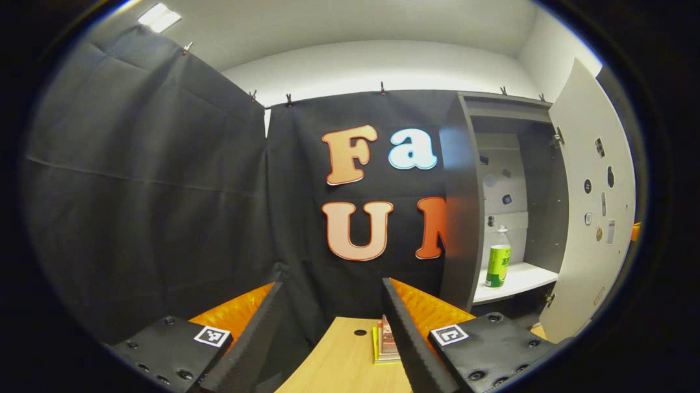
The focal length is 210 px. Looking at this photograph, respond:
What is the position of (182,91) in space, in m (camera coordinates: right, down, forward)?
(-0.585, -0.419, 0.460)

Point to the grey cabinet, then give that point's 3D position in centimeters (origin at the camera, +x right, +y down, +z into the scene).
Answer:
[455,213], at (37.2, 6.8, 66.3)

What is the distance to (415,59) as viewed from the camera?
157.2 cm

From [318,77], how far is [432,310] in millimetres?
2086

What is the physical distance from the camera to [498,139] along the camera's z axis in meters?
0.715

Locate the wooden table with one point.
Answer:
(333, 381)

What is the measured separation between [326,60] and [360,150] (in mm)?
1449

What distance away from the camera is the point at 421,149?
0.949m

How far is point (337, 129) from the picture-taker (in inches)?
41.69

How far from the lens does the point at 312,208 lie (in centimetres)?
103.9

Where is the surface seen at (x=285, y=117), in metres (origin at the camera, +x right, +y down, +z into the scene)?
(-0.379, -0.538, 1.110)

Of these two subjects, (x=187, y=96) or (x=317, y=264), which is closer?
(x=187, y=96)

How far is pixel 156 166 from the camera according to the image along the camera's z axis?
402 mm

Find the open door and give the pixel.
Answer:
(593, 213)

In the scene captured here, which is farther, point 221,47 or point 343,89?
point 221,47

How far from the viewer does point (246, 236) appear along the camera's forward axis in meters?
0.832

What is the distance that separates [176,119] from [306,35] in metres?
2.072

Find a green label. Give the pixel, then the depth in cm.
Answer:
[498, 258], 46.1 cm

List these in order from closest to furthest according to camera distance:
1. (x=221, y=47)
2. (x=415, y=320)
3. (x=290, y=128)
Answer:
(x=415, y=320) → (x=290, y=128) → (x=221, y=47)

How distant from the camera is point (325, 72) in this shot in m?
1.645

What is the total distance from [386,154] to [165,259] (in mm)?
1027
